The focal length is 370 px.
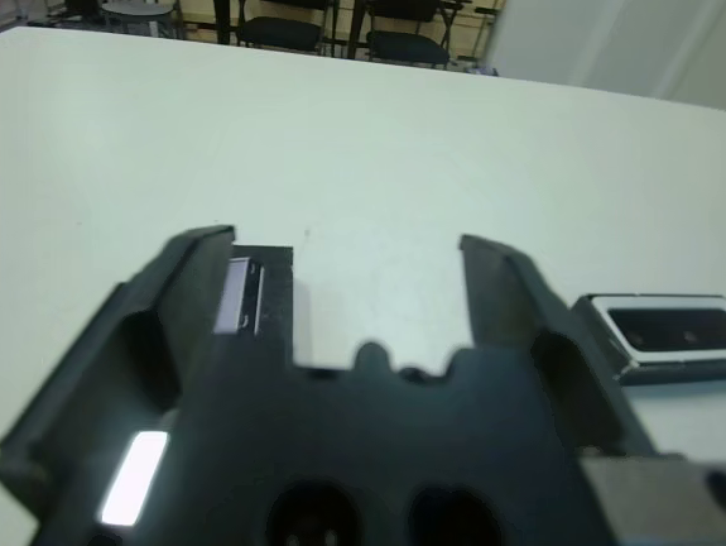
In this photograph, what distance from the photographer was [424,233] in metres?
0.29

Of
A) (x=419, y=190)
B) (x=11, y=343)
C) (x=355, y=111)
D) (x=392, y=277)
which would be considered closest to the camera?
(x=11, y=343)

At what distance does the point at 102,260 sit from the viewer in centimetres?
22.1

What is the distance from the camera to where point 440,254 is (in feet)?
0.89

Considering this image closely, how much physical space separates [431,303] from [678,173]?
16.36 inches

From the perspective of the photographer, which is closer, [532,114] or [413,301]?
[413,301]

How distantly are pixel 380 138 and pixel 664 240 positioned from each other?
28.2 cm

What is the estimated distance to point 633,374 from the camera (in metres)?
0.19

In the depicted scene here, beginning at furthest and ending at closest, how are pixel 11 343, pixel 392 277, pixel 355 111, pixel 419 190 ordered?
pixel 355 111 → pixel 419 190 → pixel 392 277 → pixel 11 343

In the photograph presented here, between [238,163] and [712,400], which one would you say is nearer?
[712,400]

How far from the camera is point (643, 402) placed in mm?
196

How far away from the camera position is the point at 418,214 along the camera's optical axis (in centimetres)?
30.8

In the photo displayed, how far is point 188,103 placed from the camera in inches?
16.69

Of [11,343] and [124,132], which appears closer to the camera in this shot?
[11,343]

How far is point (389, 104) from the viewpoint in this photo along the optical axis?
50.4 cm

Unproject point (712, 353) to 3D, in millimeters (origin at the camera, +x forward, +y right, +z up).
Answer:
(201, 185, -43)

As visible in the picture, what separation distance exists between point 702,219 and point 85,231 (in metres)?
0.53

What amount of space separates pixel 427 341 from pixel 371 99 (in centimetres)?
41.5

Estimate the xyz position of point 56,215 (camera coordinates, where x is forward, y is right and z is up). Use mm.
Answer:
(247, -212, 40)

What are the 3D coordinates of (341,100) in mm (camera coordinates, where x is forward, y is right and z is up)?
(495, -29, 230)

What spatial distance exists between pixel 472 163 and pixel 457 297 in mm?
210

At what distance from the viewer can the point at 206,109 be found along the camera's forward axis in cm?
41.7

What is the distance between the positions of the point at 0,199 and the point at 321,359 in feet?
0.87
